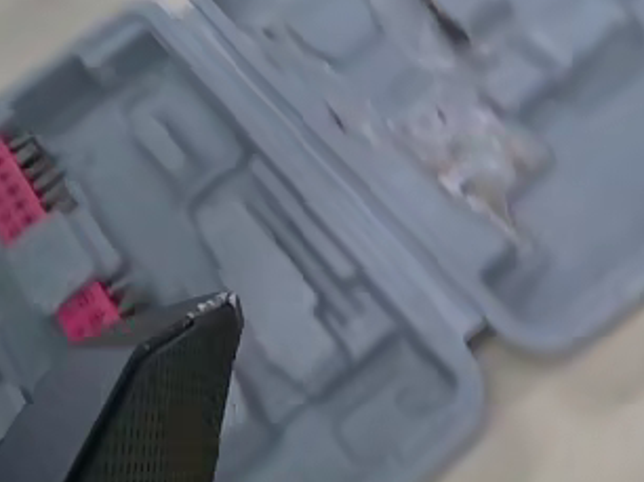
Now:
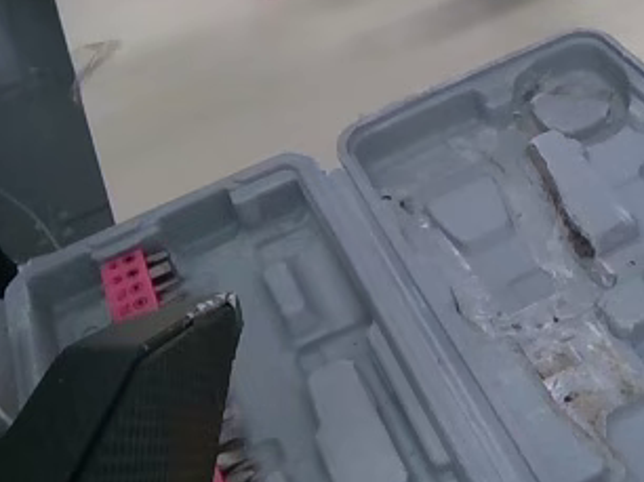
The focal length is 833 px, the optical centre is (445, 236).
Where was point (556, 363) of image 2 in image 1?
[447, 155]
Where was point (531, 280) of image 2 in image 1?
[410, 80]
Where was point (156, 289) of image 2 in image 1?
[27, 174]
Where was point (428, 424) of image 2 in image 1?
[329, 243]
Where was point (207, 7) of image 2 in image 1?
out of view
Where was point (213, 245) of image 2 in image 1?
[78, 117]
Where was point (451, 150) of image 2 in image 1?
out of view
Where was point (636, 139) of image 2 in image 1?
out of view
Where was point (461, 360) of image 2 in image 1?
[352, 174]
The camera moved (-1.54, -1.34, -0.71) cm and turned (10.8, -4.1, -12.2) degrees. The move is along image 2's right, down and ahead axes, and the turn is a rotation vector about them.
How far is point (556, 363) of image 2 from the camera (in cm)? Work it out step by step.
Same point in image 1: (447, 155)
Lens distortion: small
Without the rotation = (447, 155) rotated by (-10.8, 4.1, 12.2) degrees = (507, 320)
Shift in x = 507 - 556 = -49 px
Pixels from centre = 507 - 445 = 62 px
Depth = (focal length * move right - pixels from centre * move ahead) / shift = (833 * (-1.54) - 62 * (-0.71)) / (-49) = (-1282.82 - (-44.02)) / (-49) = -1238.8 / (-49) = 25.3 cm
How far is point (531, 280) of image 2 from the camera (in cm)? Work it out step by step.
Same point in image 1: (410, 80)
Lens distortion: small
Without the rotation = (410, 80) rotated by (-10.8, 4.1, 12.2) degrees = (486, 240)
Shift in x = 486 - 531 = -45 px
Pixels from centre = 486 - 445 = 41 px
Depth = (focal length * move right - pixels from centre * move ahead) / shift = (833 * (-1.54) - 41 * (-0.71)) / (-45) = (-1282.82 - (-29.11)) / (-45) = -1253.71 / (-45) = 27.9 cm
